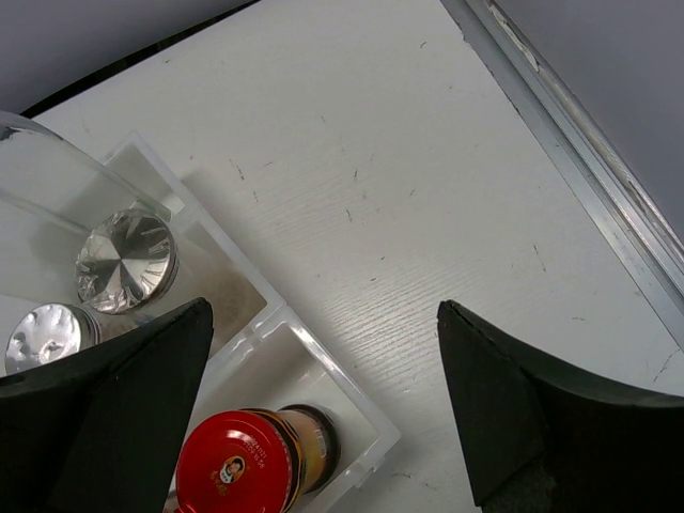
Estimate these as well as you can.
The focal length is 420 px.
(1) does the spot at 526,35 sit closer to the lens than the spot at 557,302 does
Solution: no
(2) How long would a straight line from the spot at 67,339 to the spot at 557,302 be in cm?
Solution: 35.6 centimeters
(3) How far does the camera sit from the spot at 67,339 in cm?
Solution: 25.9 centimeters
(4) What distance is the spot at 610,118 from the camera at in cm?
Solution: 39.1 centimeters
